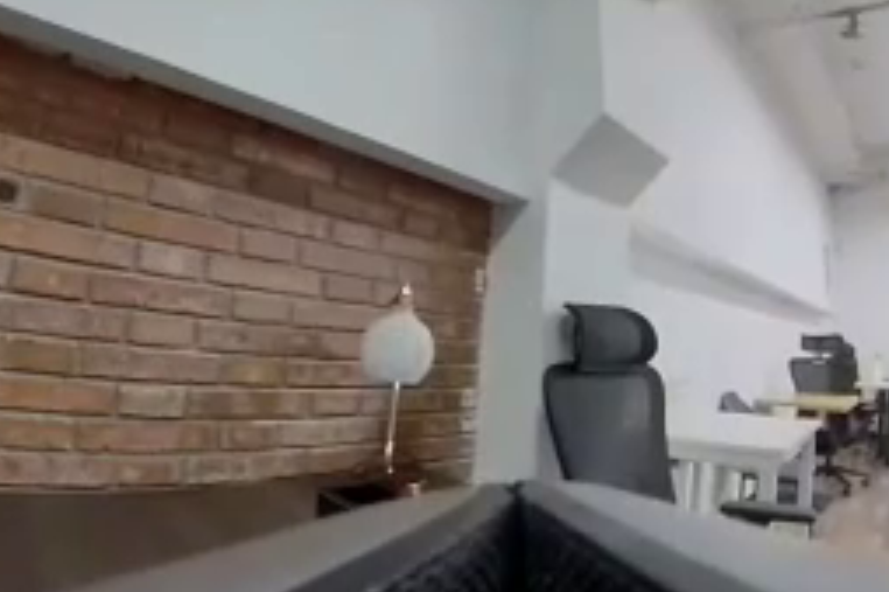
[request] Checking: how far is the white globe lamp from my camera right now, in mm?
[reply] Approximately 885mm.
